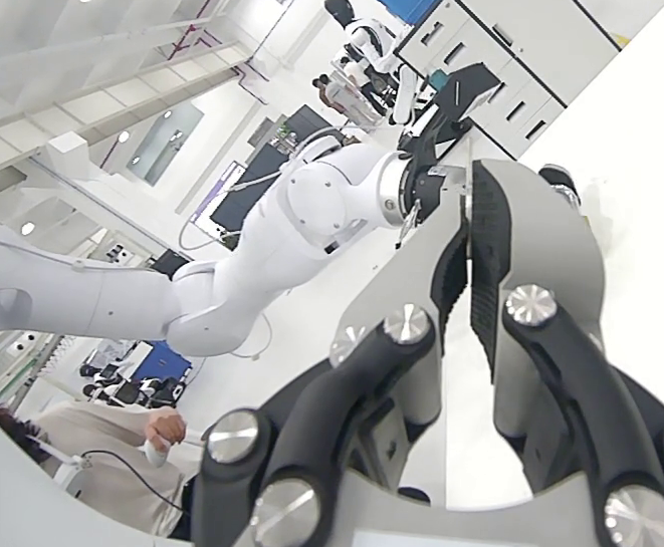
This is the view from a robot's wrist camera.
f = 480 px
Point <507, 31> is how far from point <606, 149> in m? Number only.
1.75
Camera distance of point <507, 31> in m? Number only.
1.87
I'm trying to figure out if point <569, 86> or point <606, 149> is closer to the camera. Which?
point <606, 149>
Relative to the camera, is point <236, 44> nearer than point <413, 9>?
No
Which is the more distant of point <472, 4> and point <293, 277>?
point <472, 4>
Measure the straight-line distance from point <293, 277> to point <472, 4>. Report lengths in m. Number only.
1.83
